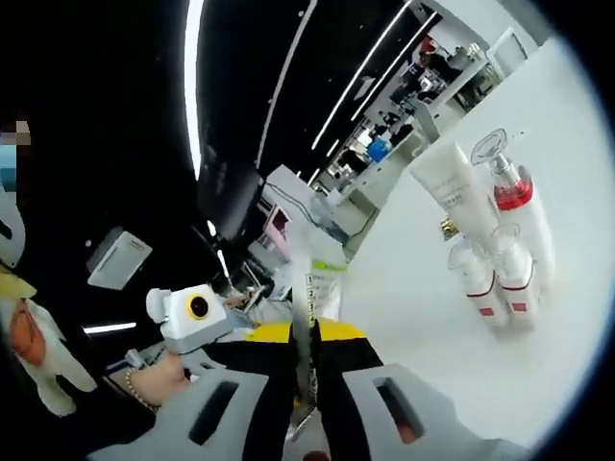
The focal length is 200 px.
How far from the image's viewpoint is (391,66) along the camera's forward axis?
3.51 metres

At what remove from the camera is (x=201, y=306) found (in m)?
0.19

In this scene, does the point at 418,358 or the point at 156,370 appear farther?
the point at 418,358

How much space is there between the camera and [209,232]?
3980 mm

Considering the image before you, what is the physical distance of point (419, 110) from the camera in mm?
1638

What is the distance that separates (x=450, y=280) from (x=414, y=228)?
26.5 cm

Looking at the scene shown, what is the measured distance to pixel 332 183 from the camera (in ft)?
18.37

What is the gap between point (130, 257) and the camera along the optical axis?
82.35 inches

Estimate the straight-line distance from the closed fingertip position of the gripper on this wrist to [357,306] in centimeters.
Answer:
37.9

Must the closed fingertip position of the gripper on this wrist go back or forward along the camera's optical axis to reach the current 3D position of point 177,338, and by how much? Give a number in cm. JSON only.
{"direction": "forward", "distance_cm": 2.0}

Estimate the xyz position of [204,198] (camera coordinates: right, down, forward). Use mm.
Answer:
(-565, -187, 1040)

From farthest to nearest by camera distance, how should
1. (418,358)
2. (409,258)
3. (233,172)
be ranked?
(233,172) > (409,258) > (418,358)

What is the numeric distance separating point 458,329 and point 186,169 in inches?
123.40

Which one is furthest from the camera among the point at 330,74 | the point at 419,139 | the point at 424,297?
the point at 330,74

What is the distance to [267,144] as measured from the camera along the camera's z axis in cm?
393.1

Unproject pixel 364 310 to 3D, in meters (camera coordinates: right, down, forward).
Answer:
(0.136, 0.180, 0.424)

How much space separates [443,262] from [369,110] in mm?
5484

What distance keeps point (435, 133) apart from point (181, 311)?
7.149ft

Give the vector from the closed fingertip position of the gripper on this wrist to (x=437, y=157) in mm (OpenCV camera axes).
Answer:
(97, -115, 4)

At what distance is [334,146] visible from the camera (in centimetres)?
539.8

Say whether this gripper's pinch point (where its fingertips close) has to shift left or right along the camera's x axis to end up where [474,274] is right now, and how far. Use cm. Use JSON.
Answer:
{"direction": "right", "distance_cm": 11.9}

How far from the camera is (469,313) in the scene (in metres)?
0.18

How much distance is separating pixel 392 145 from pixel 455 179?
2.74 m

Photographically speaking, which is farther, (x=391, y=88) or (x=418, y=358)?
(x=391, y=88)

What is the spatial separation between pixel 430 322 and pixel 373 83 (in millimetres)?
5856

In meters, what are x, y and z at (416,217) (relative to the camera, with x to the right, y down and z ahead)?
(0.322, -0.040, 0.523)

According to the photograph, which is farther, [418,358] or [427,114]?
[427,114]
